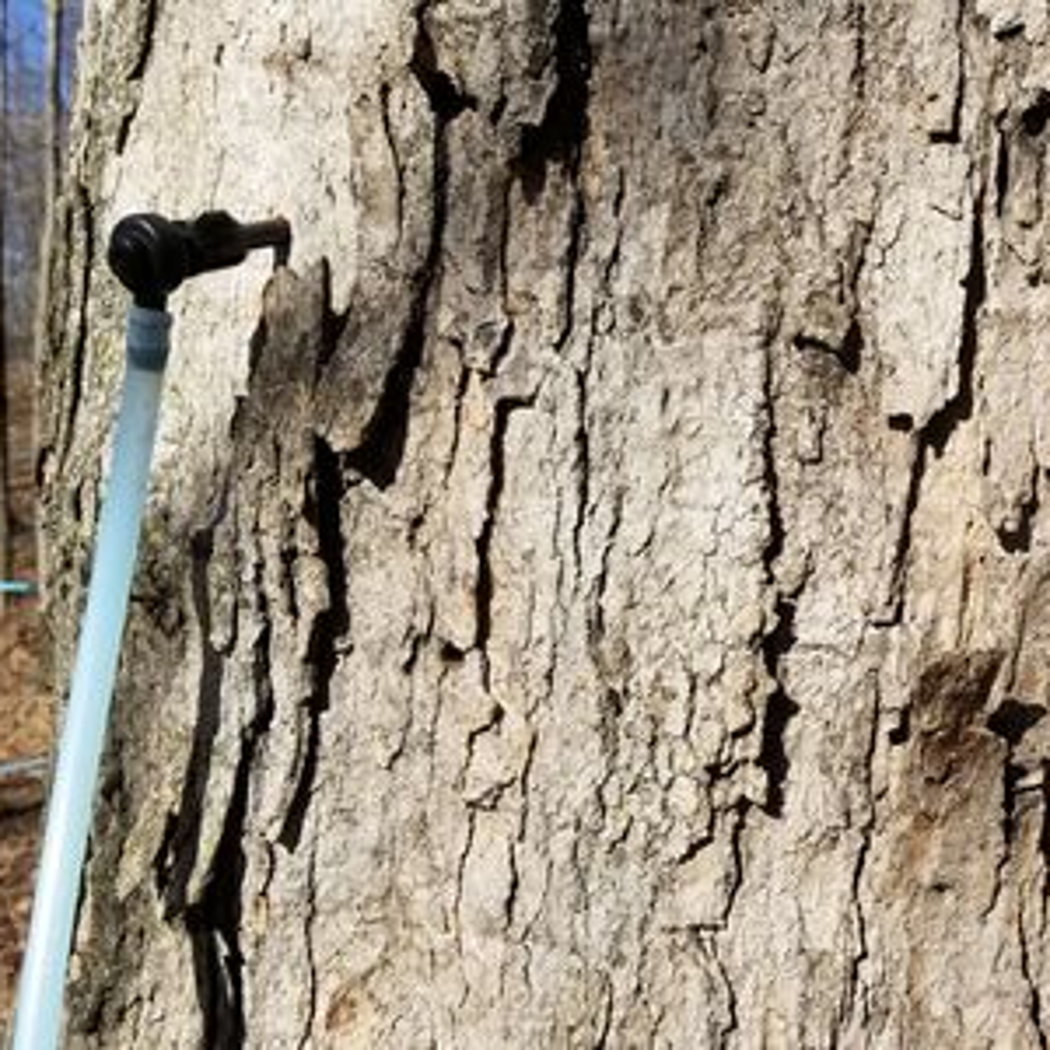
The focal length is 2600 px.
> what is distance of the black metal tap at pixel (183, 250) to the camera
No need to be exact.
Around 32 in.
